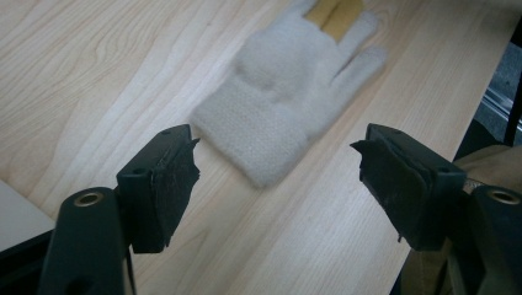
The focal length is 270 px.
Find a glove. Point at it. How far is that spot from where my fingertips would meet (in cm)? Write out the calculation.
Where the fingertips would meet: pixel (272, 136), depth ~ 10.8 cm
Glove: pixel (288, 89), depth ~ 20.1 cm
Forward = object depth - fingertip depth = 20.1 - 10.8 = 9.3 cm
Right of the fingertips ~ 1.6 cm
Down from the fingertips ~ -3.9 cm
Total distance = sqrt(forward**2 + right**2 + down**2) = sqrt(9.3**2 + 1.6**2 + (-3.9)**2) = 10.2 cm
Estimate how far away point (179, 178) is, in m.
0.09
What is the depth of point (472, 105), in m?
0.24
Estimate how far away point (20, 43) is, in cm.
20.4
